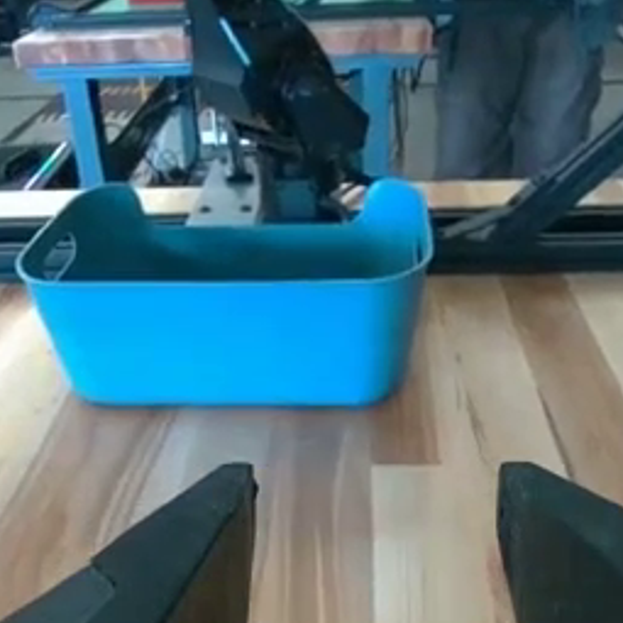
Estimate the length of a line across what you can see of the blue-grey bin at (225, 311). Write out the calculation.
True size ≈ 18.2 cm
Edges: (33, 300), (422, 290)
Apparent size = √((422 - 33)² + (300 - 290)²) = 389 px
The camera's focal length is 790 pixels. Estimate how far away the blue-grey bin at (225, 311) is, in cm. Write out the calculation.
Depth = focal length · true size / apparent size = 790 · 18.2 / 389 = 37.0 cm
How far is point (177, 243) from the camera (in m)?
0.49
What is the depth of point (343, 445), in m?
0.38
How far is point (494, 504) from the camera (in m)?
0.34
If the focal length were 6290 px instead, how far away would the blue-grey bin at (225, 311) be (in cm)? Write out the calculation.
Depth = focal length · true size / apparent size = 6290 · 18.2 / 389 = 294.3 cm
